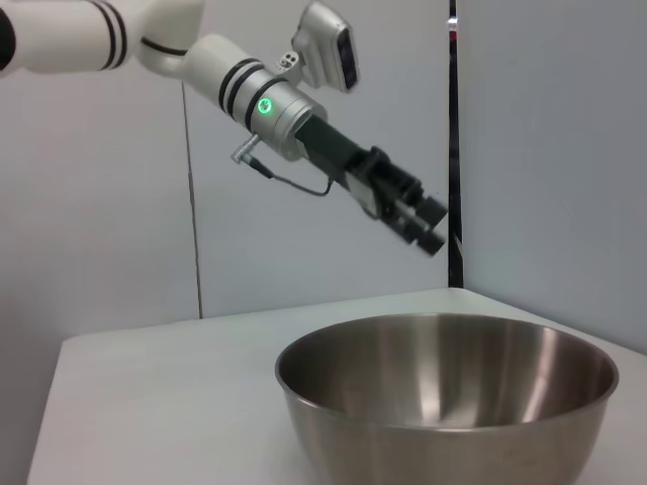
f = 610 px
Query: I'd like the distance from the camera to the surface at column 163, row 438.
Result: 52.2 cm
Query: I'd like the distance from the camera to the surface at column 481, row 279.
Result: 98.3 cm
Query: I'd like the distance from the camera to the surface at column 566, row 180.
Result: 77.1 cm
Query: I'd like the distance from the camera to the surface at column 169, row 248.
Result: 86.5 cm
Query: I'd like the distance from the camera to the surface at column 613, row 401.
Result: 56.6 cm
